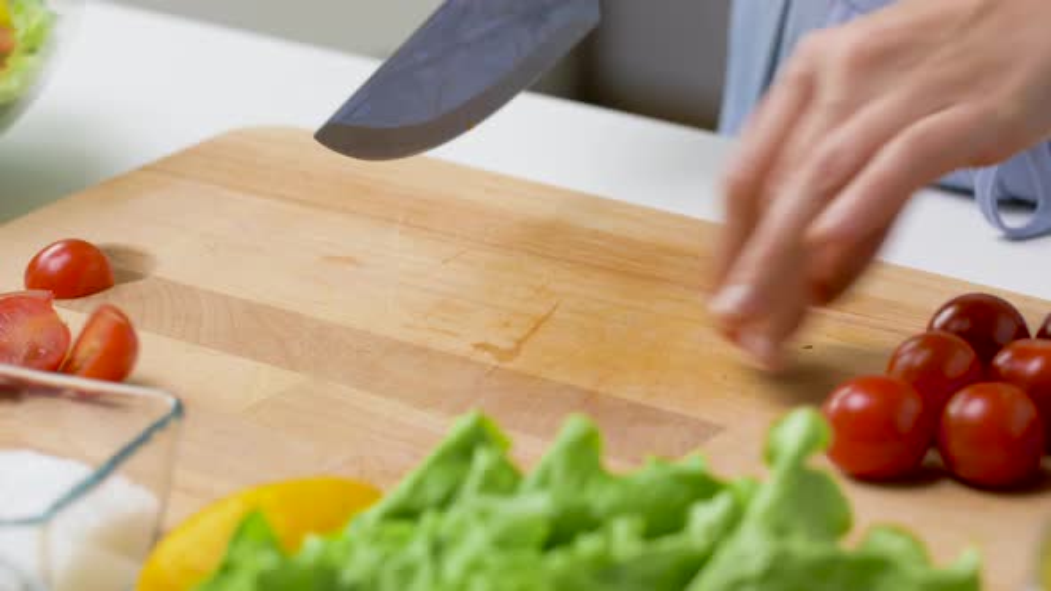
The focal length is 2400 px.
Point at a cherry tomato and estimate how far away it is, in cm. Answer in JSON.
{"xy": [877, 428], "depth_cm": 61.6}
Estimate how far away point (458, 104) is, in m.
0.788
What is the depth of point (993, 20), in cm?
64.3
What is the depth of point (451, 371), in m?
0.677
